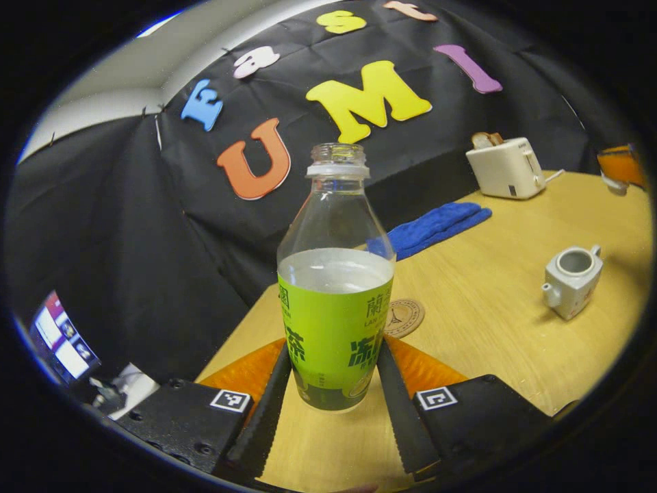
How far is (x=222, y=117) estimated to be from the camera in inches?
24.88

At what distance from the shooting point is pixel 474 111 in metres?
0.451

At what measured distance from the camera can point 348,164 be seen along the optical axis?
0.303 ft

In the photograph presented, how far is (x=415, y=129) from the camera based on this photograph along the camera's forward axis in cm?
50.6

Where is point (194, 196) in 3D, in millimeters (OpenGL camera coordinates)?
(-532, 227, -734)

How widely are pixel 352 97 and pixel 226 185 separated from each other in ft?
1.794

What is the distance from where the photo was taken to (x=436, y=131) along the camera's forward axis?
19.55 inches

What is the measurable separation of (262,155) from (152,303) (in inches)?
27.94

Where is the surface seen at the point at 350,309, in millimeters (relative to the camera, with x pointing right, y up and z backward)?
(9, -30, -89)

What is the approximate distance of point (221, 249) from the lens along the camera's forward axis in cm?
78.7

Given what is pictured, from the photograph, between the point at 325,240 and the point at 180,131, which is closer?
the point at 325,240

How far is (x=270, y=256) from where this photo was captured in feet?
2.489

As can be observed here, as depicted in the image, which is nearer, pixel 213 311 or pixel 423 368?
pixel 423 368

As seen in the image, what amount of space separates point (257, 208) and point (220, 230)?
0.635 ft

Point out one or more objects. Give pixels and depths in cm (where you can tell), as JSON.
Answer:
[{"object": "round coaster", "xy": [404, 316], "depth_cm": 24.7}, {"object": "white teapot", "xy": [571, 281]}, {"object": "lit screen", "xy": [61, 335]}, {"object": "uncapped water bottle", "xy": [335, 308]}]

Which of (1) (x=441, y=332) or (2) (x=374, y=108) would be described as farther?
(2) (x=374, y=108)

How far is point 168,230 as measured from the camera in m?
0.693

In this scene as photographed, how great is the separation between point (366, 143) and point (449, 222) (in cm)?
33.5
